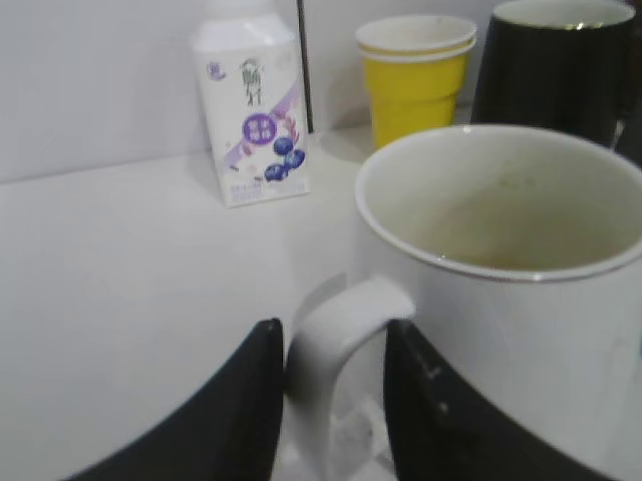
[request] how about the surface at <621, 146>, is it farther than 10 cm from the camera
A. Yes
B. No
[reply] A.
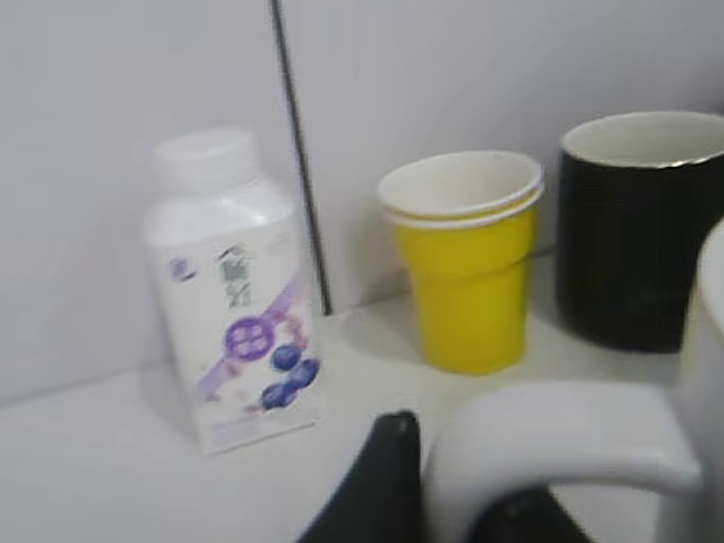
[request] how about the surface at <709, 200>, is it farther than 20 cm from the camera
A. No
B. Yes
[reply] B.
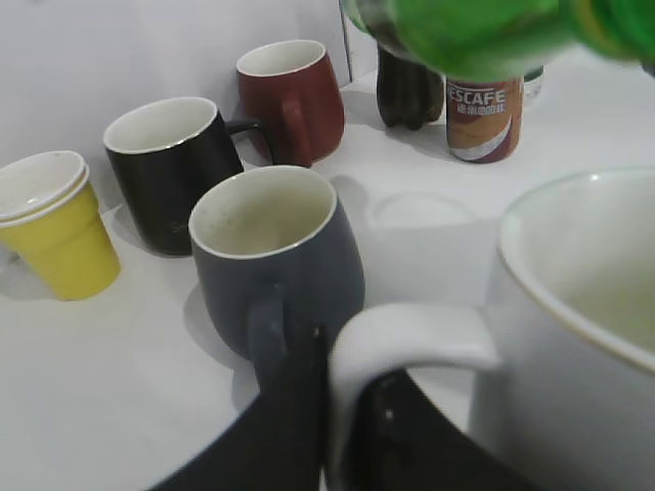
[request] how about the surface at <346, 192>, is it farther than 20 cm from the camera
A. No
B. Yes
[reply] B.
